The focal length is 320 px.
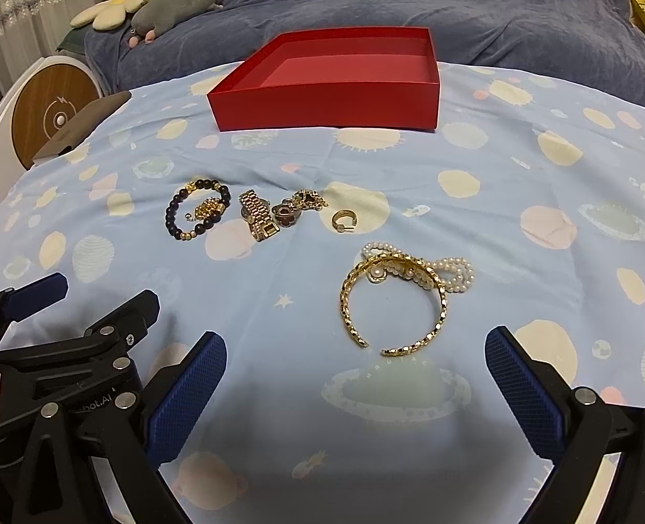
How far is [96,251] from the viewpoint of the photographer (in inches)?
9.26

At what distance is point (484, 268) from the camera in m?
0.182

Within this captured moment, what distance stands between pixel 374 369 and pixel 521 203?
0.554 ft

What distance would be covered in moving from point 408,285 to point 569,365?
0.364 feet

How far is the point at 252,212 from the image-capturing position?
8.88 inches

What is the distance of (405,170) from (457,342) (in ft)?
0.486

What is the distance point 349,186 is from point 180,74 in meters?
1.011

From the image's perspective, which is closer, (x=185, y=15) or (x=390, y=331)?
(x=390, y=331)

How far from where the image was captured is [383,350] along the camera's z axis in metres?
0.161

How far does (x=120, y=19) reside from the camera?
0.817 meters

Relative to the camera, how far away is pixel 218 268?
0.691 feet

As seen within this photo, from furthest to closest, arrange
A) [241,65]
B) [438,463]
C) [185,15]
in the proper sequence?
[185,15] → [241,65] → [438,463]

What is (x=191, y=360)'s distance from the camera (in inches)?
3.58

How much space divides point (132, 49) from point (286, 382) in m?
1.377

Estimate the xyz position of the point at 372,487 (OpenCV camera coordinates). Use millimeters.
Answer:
(21, 107, 122)

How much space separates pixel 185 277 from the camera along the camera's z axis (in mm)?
210

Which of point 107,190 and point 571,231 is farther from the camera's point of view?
point 107,190

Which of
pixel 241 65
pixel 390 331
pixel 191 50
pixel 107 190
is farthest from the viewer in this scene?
pixel 191 50

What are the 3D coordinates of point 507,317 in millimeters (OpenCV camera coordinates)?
(105, 34, 160)

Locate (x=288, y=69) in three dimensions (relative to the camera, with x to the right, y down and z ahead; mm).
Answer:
(-59, -292, 421)

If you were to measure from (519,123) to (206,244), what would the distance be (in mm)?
318

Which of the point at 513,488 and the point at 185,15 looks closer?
the point at 513,488

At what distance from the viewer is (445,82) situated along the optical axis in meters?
0.336
